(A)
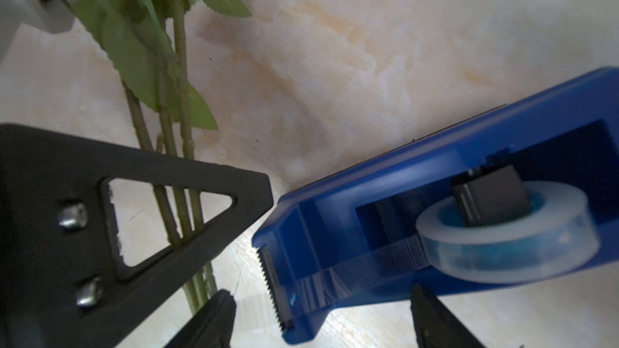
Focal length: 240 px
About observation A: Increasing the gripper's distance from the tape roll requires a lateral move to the left.
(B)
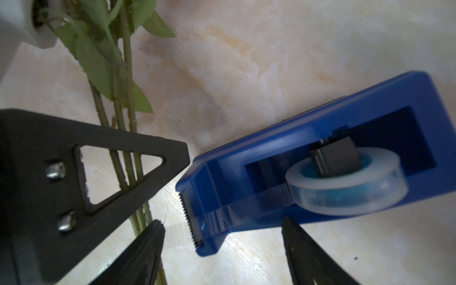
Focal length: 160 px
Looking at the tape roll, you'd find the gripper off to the left in this shot.
